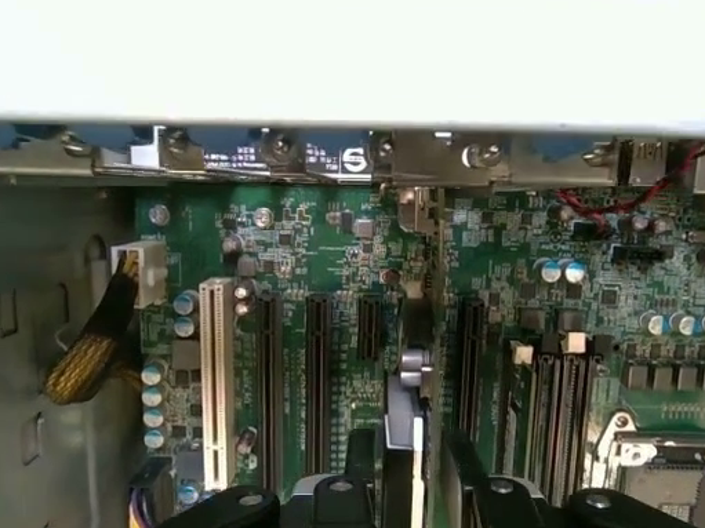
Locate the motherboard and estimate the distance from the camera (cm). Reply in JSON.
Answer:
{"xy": [591, 303], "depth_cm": 21.8}

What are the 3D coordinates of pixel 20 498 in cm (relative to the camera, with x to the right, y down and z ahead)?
(-10.1, 7.1, 16.4)

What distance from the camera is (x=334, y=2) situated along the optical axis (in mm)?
64

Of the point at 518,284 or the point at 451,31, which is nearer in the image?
the point at 451,31

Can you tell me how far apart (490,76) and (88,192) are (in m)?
0.175

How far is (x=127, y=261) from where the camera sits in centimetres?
19.8

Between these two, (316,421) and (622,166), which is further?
(316,421)

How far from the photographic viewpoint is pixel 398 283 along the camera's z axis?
22.0 centimetres

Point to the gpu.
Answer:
(406,397)

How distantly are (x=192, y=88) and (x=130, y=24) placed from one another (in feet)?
0.033

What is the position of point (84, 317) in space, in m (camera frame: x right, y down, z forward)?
(-0.097, 0.020, 0.199)

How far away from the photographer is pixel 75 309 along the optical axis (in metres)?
0.193

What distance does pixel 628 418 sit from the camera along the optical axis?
0.730ft

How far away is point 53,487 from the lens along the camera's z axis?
0.180 meters

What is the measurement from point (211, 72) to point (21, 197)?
0.415 feet

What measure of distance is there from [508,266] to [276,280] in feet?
0.308

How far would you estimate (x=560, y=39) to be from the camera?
2.51 inches

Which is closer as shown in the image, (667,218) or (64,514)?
(64,514)

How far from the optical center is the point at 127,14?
2.53 inches
